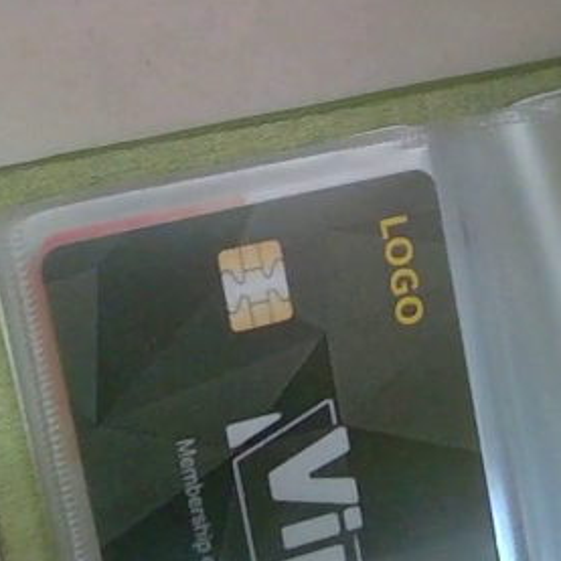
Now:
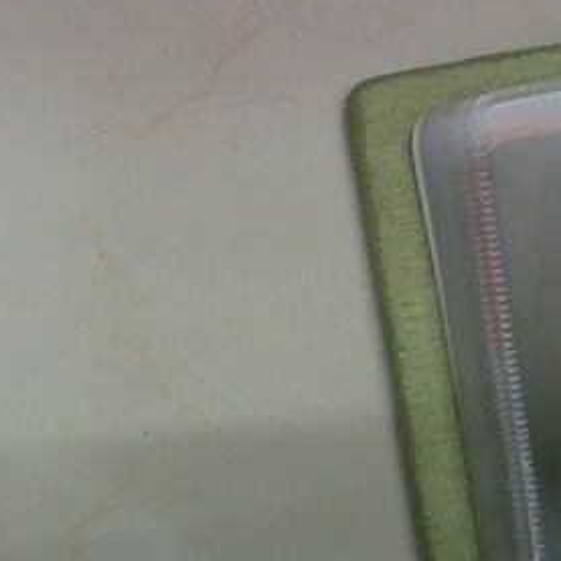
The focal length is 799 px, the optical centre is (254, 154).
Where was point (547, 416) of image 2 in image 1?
[114, 511]
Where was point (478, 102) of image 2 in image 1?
[46, 203]
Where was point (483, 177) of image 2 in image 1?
[40, 281]
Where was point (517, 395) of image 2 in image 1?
[83, 494]
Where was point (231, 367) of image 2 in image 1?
out of view
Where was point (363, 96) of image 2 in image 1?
out of view
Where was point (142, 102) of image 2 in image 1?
out of view
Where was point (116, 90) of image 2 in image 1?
out of view
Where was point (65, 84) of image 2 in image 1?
out of view
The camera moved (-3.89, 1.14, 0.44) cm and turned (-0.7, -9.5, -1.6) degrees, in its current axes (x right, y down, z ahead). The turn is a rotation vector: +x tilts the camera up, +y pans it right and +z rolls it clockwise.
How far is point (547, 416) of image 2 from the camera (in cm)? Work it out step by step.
In image 1: (114, 511)
Lens distortion: small
With the camera's turn undone = (114, 511) rotated by (0.7, 9.5, 1.6) degrees = (239, 492)
Disparity in x = 239 - 547 = -308 px
Pixels from centre = 239 - 254 = -15 px
Depth = (focal length * move right - pixels from centre * move ahead) / disparity = (799 * (-3.89) - (-15) * 0.44) / (-308) = (-3108.11 - (-6.6)) / (-308) = -3101.51 / (-308) = 10.1 cm
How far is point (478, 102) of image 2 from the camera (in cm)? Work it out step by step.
In image 1: (46, 203)
Lens distortion: small
With the camera's turn undone = (46, 203) rotated by (0.7, 9.5, 1.6) degrees = (182, 188)
Disparity in x = 182 - 478 = -296 px
Pixels from centre = 182 - 254 = -72 px
Depth = (focal length * move right - pixels from centre * move ahead) / disparity = (799 * (-3.89) - (-72) * 0.44) / (-296) = (-3108.11 - (-31.68)) / (-296) = -3076.43 / (-296) = 10.4 cm
